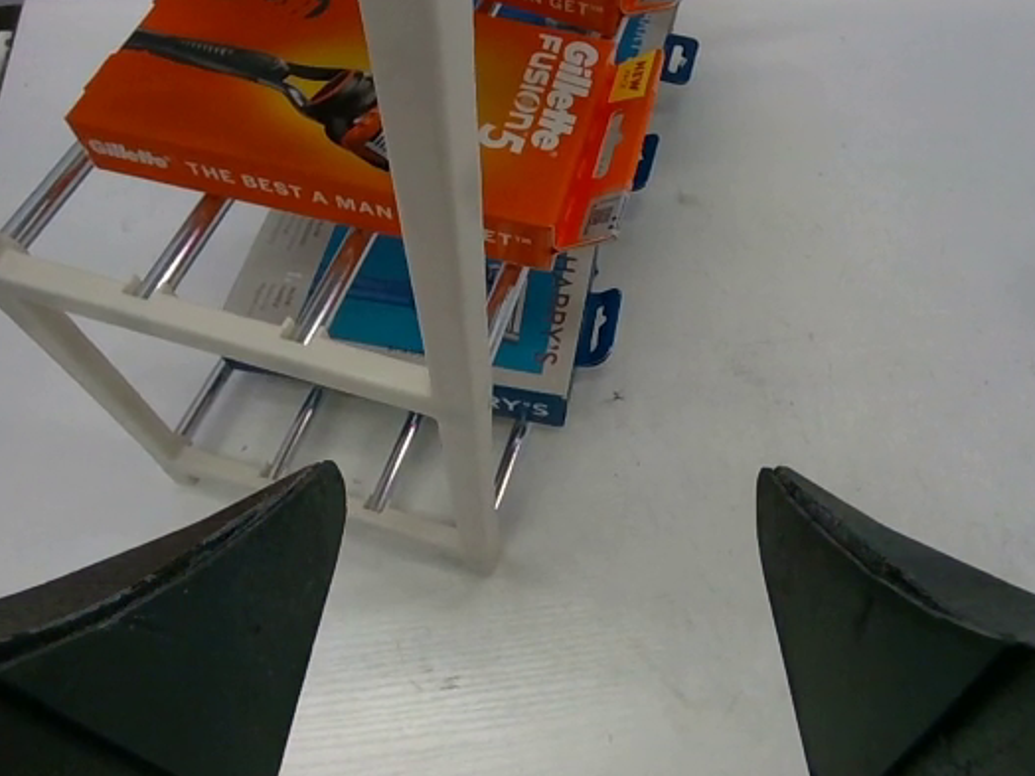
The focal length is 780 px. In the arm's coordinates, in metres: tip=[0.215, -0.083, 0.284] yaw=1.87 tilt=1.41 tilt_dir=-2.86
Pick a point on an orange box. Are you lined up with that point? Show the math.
Orange box: at (238, 93)
Where the gripper would land if it went straight down: (528, 698)
Error right in the picture ≈ -0.114 m
Error up in the picture ≈ 0.167 m
Picture right, in the arm's axes = (cos(yaw), sin(yaw)) = (cos(1.87), sin(1.87)) = (-0.295, 0.956)
Picture up, in the arm's axes = (-sin(yaw), cos(yaw)) = (-0.956, -0.295)
Move = error right × picture right + error up × picture up = -0.114 × (-0.295, 0.956) + 0.167 × (-0.956, -0.295) = (-0.126, -0.158) m
Goal = tip + move = (0.215, -0.083) + (-0.126, -0.158) = (0.089, -0.241) m
Length of the move = √((-0.126)² + (-0.158)²) = 0.202 m
Lined up (within 0.02 m)? 0.202 ≥ 0.02, so no
